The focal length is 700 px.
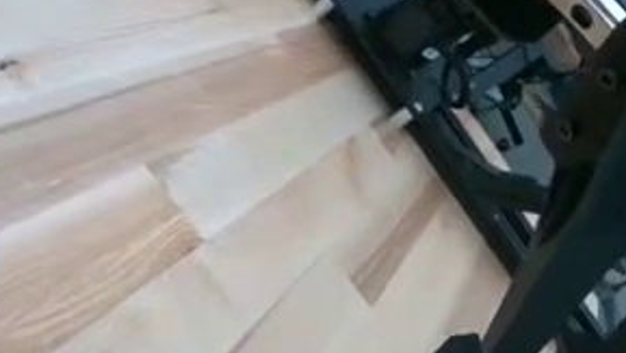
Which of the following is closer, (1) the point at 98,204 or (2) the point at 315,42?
(1) the point at 98,204

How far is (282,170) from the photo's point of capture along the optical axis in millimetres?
424

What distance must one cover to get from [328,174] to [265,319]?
0.457ft

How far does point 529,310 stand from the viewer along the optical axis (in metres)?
0.124

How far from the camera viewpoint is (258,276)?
1.170 feet

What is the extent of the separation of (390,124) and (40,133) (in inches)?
12.49

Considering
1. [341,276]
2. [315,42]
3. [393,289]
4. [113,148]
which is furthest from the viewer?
[315,42]

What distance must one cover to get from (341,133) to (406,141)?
93 mm

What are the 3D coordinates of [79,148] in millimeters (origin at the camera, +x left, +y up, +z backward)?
(95, 10, -320)

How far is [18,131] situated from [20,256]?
0.057 metres

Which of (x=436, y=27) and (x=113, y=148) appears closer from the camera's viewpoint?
(x=113, y=148)

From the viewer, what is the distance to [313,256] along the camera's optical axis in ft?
1.306

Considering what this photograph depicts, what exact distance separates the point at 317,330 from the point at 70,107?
0.153 metres

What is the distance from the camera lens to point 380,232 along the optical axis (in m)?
0.469

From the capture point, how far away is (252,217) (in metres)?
0.378

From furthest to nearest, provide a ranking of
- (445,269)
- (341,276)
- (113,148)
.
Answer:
1. (445,269)
2. (341,276)
3. (113,148)

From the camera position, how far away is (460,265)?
1.754 ft

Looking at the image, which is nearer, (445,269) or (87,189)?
(87,189)

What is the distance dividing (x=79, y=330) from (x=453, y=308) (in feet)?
0.940

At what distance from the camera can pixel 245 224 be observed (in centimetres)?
37.3

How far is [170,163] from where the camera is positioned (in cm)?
35.6

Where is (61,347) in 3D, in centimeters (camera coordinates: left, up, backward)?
(8.6, -6.0, -26.1)

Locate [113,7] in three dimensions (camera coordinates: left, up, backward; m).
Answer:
(0.097, 0.084, -0.391)
